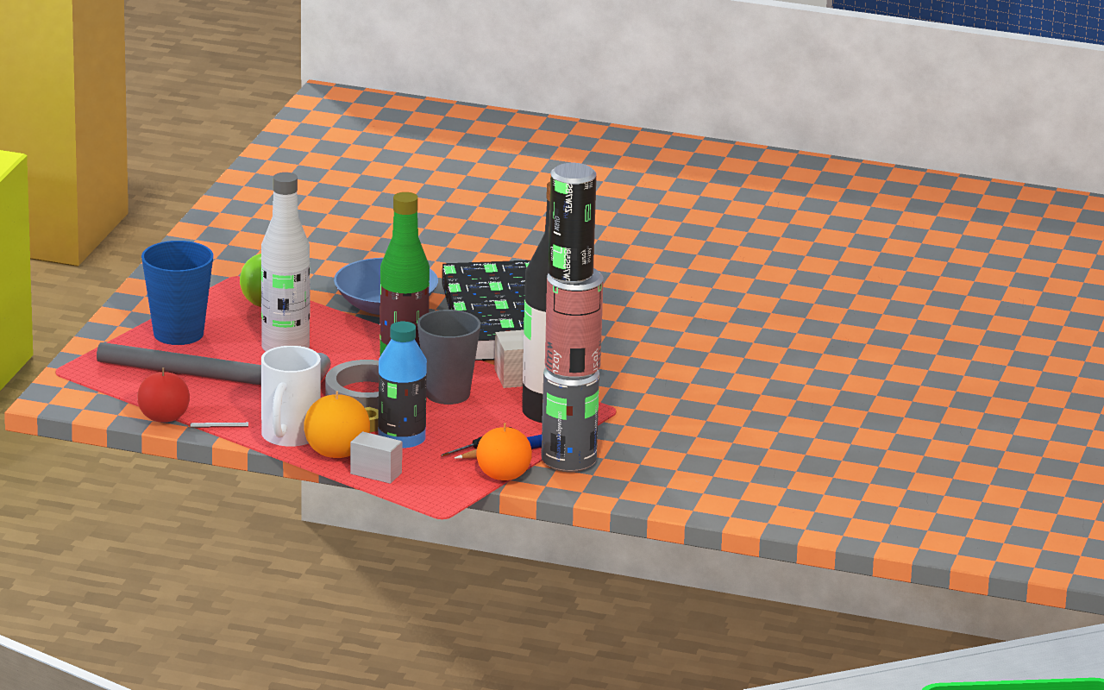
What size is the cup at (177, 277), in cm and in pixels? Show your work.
Actual size ≈ 13.2 cm
Endpoints: (177, 241), (177, 344)
Size in pixels = 344 - 241 = 103 px
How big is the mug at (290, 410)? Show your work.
Actual size ≈ 12.2 cm
Endpoints: (290, 346), (290, 446)
Size in pixels = 446 - 346 = 100 px
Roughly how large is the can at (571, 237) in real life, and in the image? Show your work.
Actual size ≈ 14.1 cm
Endpoints: (570, 283), (573, 163)
Size in pixels = sqrt((573 - 570)^2 + (283 - 163)^2) = 120 px
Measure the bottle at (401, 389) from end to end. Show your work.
Actual size ≈ 14.6 cm
Endpoints: (401, 440), (403, 322)
Size in pixels = sqrt((403 - 401)^2 + (440 - 322)^2) = 118 px
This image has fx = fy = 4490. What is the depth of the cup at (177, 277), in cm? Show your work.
Depth = focal length * actual size / size in pixels = 4490 * 13.2 / 103 = 575.4 cm
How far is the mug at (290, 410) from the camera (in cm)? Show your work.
Depth = focal length * actual size / size in pixels = 4490 * 12.2 / 100 = 547.8 cm
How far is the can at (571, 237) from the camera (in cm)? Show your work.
Depth = focal length * actual size / size in pixels = 4490 * 14.1 / 120 = 527.6 cm
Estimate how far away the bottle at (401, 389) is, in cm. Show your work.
Depth = focal length * actual size / size in pixels = 4490 * 14.6 / 118 = 555.5 cm
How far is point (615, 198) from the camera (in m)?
6.029
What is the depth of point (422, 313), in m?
5.506
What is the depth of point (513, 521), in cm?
658.0
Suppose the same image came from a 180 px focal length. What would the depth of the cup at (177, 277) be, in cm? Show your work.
Depth = focal length * actual size / size in pixels = 180 * 13.2 / 103 = 23.1 cm
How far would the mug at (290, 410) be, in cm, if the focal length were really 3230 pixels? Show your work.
Depth = focal length * actual size / size in pixels = 3230 * 12.2 / 100 = 394.1 cm
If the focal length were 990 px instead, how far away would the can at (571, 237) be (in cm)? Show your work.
Depth = focal length * actual size / size in pixels = 990 * 14.1 / 120 = 116.3 cm
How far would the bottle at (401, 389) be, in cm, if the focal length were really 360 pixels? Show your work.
Depth = focal length * actual size / size in pixels = 360 * 14.6 / 118 = 44.5 cm
